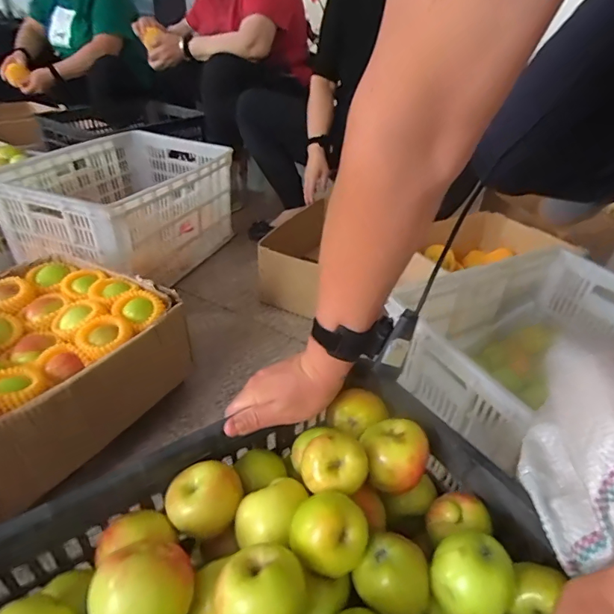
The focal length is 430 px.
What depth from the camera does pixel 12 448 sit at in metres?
0.545

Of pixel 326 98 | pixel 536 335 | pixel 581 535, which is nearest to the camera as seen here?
pixel 581 535

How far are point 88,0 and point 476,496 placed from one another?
221.9 cm

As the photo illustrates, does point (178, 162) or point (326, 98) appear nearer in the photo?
point (326, 98)

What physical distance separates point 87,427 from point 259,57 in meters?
1.206

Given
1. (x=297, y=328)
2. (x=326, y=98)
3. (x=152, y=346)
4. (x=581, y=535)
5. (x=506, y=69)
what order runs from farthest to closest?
(x=326, y=98) > (x=297, y=328) > (x=152, y=346) > (x=581, y=535) > (x=506, y=69)

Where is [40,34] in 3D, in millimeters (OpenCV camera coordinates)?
(-1085, -1112, 1816)

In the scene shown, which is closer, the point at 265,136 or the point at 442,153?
the point at 442,153

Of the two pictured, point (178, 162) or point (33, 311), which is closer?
point (33, 311)

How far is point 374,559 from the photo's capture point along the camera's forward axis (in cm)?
33.7

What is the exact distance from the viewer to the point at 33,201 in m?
0.918

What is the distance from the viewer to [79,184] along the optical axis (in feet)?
3.991

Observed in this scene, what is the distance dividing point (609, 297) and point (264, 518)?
77.1 centimetres

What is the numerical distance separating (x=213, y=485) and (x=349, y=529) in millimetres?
127

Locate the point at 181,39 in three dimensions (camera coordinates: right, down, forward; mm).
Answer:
(-385, -829, 1354)

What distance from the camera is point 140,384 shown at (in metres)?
0.684

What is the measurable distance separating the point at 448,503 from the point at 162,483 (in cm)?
26.9

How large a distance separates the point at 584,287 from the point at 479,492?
60.2cm

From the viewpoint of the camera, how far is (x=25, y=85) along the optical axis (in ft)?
5.442

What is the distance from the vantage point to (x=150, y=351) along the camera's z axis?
2.240 ft

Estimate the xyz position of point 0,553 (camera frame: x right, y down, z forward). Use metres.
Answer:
(-0.236, 0.191, 0.342)

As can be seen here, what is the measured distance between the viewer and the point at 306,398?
1.378 ft

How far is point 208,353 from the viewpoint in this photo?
3.005 feet
